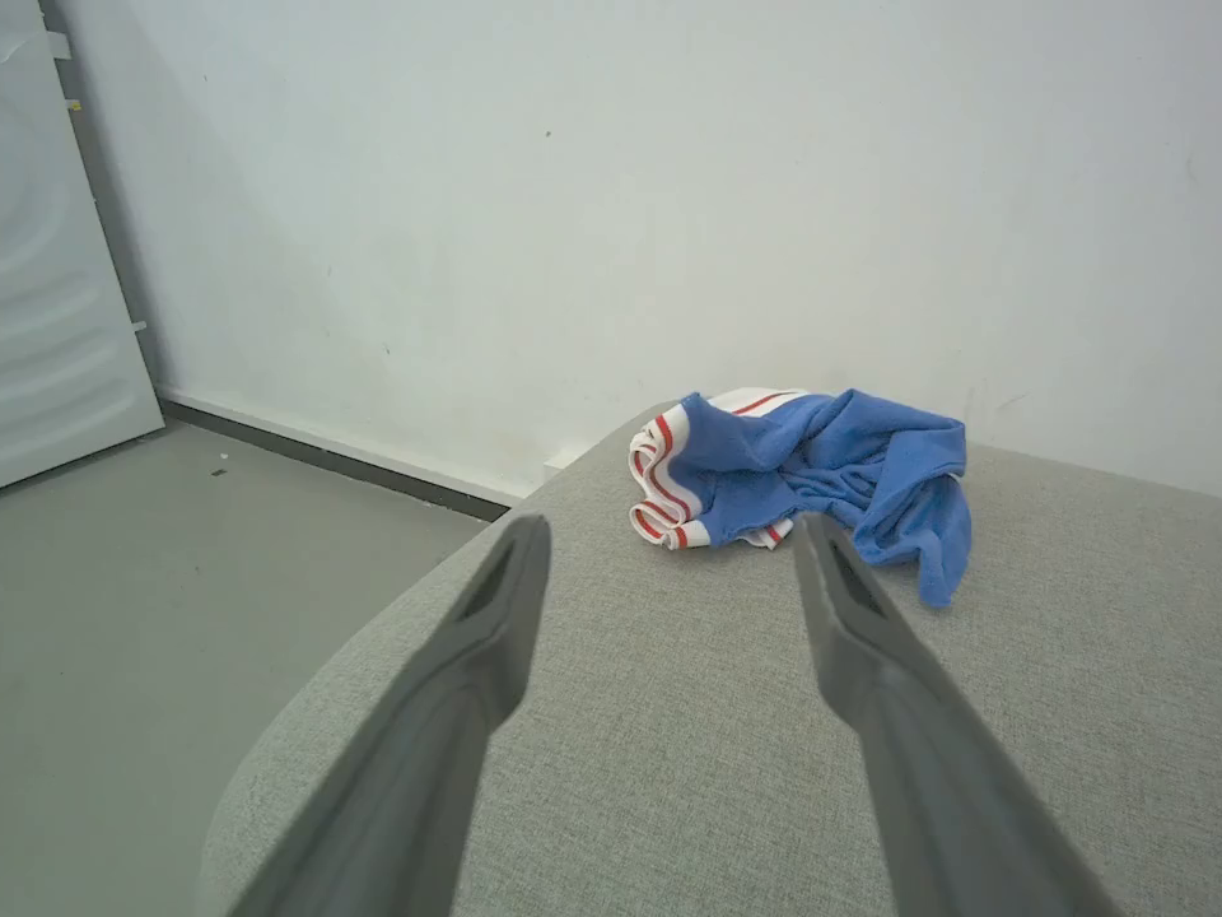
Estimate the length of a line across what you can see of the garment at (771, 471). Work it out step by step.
True size: about 18.9 cm
Endpoints: (632, 441), (969, 514)
Size in pixels = sqrt((969 - 632)^2 + (514 - 441)^2) = 345 px
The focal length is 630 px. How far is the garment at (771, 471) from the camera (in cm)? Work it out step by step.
Distance from the camera = focal length * true size / size in pixels = 630 * 18.9 / 345 = 34.5 cm
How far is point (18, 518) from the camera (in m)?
1.021
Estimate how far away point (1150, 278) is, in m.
0.560
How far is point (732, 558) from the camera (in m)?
0.346
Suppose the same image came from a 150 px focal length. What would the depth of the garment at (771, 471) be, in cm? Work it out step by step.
Distance from the camera = focal length * true size / size in pixels = 150 * 18.9 / 345 = 8.2 cm
